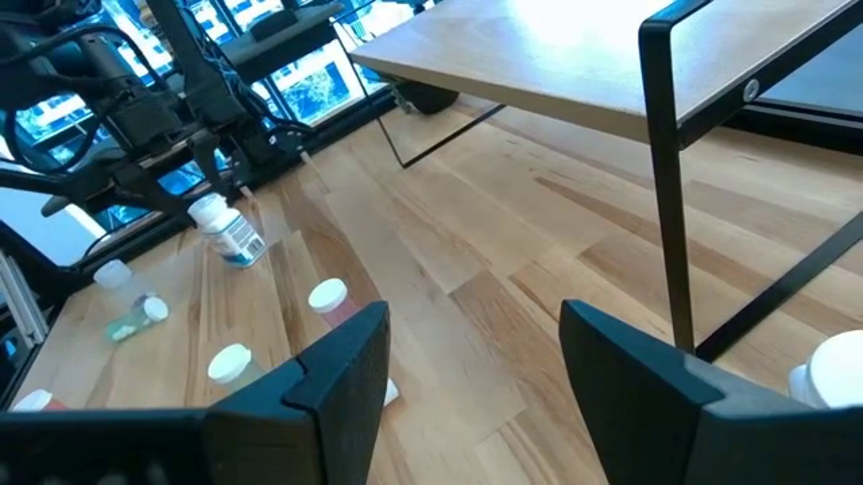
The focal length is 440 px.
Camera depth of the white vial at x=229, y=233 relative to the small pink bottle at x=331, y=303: farther.
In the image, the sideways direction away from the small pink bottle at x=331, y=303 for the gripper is right.
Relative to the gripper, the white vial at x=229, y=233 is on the left.
